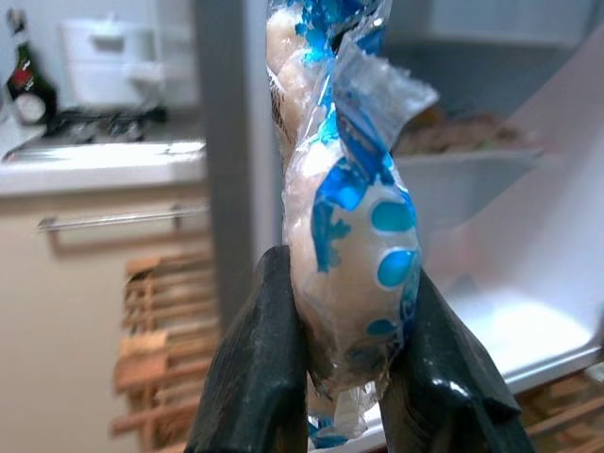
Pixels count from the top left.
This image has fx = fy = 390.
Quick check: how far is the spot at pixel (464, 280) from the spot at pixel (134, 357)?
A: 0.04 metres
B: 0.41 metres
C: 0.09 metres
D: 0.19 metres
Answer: B
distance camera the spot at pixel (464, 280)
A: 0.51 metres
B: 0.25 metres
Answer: A
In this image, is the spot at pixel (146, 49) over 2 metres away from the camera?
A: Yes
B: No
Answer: B
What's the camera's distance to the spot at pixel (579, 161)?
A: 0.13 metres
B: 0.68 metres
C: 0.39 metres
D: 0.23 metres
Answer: C
